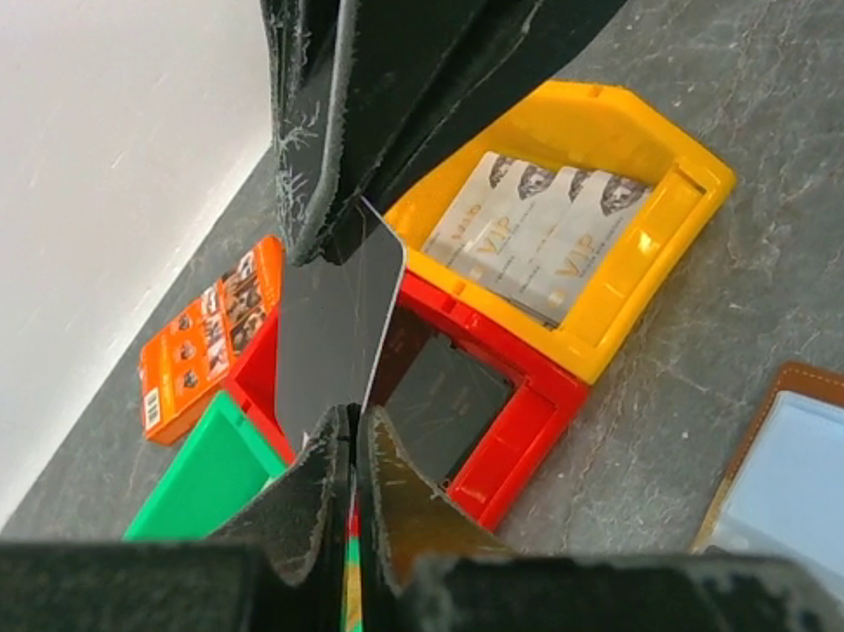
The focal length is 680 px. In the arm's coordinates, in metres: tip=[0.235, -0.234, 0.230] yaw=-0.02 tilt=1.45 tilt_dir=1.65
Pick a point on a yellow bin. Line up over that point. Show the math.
Yellow bin: pixel (580, 125)
Where the gripper would land: (675, 584)
Error right in the picture ~ 0.024 m, ignoring height (the point only appears left of the landing spot because of the viewpoint)
Error up in the picture ~ 0.212 m
Picture right, in the arm's axes = (cos(yaw), sin(yaw)) = (cos(-0.02), sin(-0.02)) = (1.000, -0.020)
Picture up, in the arm's axes = (-sin(yaw), cos(yaw)) = (0.020, 1.000)
Move = error right * picture right + error up * picture up = 0.024 * (1.000, -0.020) + 0.212 * (0.020, 1.000) = (0.028, 0.212) m
Target = tip + move = (0.235, -0.234) + (0.028, 0.212) = (0.263, -0.022) m
Length of the move = sqrt(0.028**2 + 0.212**2) = 0.214 m
Already lined up (within 0.02 m)? 0.214 >= 0.02, so no
